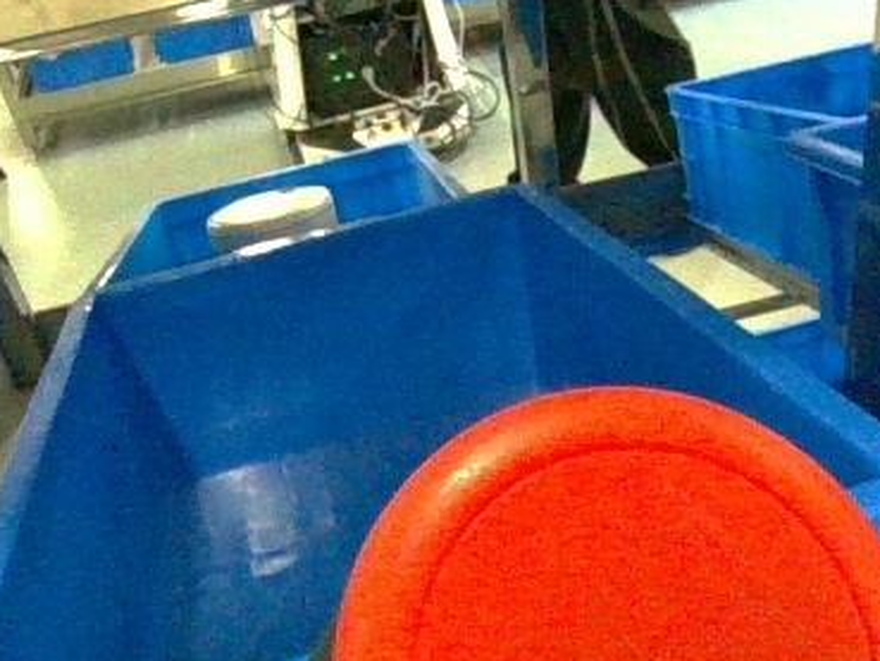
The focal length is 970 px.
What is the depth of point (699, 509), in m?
0.064
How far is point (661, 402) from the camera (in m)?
0.066
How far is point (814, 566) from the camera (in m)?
0.064
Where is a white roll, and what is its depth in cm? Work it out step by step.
Position in the image: (273, 211)
Opposite edges: (208, 233), (333, 202)
Apparent size = sqrt((333 - 208)**2 + (233 - 202)**2) = 129 px
Real size ~ 13.8 cm
Depth = focal length * real size / apparent size = 970 * 13.8 / 129 = 103.8 cm
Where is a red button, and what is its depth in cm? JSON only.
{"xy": [635, 655], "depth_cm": 6.2}
